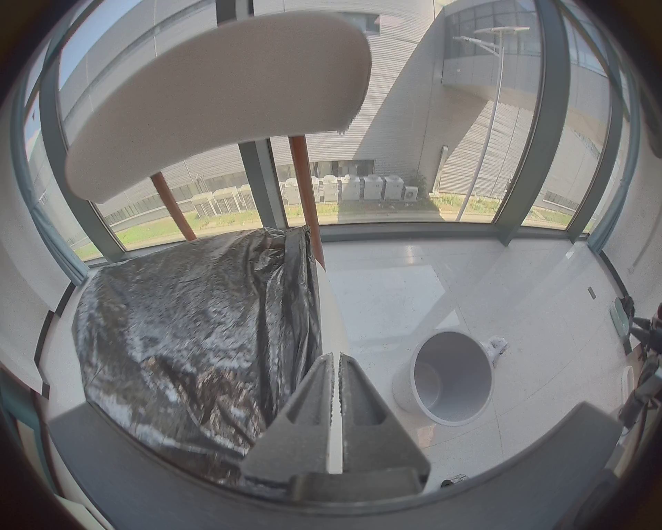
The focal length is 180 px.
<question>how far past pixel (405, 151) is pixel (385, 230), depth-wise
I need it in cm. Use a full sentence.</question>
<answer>The extra depth of pixel (385, 230) over pixel (405, 151) is 22.2 centimetres.</answer>
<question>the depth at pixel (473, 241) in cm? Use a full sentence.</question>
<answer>In camera coordinates, pixel (473, 241) has a depth of 93.9 centimetres.</answer>
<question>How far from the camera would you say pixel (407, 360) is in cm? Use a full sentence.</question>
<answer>The z-distance from the camera to pixel (407, 360) is 55.4 centimetres.</answer>
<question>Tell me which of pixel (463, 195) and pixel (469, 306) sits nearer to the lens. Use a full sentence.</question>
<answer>In the depth comparison of pixel (463, 195) and pixel (469, 306), the closer one is pixel (469, 306).</answer>
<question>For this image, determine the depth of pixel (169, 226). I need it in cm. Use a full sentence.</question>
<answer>Seen from the camera, pixel (169, 226) lies at a depth of 88.6 centimetres.</answer>
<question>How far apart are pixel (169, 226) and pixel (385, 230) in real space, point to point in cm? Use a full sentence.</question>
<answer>The distance of pixel (169, 226) from pixel (385, 230) is about 131.7 centimetres.</answer>
